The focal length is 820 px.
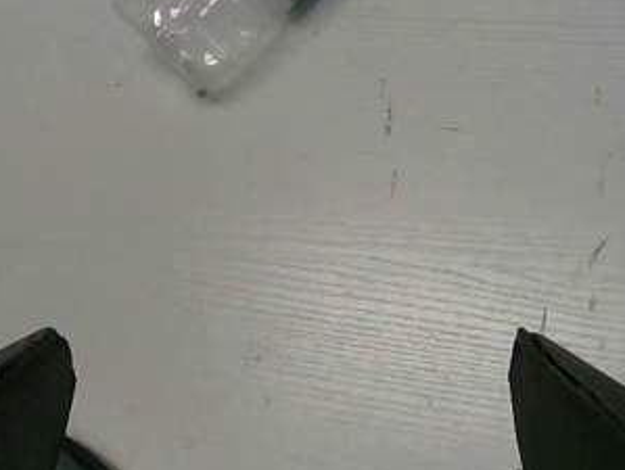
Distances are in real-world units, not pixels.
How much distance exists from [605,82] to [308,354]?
20.1 centimetres

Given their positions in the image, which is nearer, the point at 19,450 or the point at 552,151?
the point at 19,450

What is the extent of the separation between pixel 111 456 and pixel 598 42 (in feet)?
1.080

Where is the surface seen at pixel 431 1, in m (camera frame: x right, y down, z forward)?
(0.065, -0.127, 0.447)

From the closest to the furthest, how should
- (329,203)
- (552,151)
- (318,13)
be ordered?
(552,151) → (329,203) → (318,13)

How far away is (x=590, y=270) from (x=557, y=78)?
0.101 meters

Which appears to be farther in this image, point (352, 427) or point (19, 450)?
point (352, 427)

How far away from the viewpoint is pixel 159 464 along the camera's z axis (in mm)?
418

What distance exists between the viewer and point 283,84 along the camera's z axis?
0.460 metres

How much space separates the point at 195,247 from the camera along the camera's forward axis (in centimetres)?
44.7

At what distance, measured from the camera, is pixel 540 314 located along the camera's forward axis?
38.5 cm

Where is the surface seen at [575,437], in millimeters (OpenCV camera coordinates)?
(36, 28, 111)

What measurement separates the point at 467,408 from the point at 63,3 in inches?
13.84

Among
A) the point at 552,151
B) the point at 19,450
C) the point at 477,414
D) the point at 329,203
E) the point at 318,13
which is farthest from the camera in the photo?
the point at 318,13

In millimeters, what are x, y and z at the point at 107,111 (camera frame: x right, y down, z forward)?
(-121, -73, 488)

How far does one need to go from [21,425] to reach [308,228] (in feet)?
1.023

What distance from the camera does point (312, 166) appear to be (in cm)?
44.1

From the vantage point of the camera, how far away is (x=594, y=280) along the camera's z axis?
1.256ft

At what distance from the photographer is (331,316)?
1.361 feet

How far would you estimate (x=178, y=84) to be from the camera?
0.479 meters

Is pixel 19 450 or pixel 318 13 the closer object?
pixel 19 450

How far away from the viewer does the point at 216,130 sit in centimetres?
46.3

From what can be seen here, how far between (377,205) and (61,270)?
0.185 meters
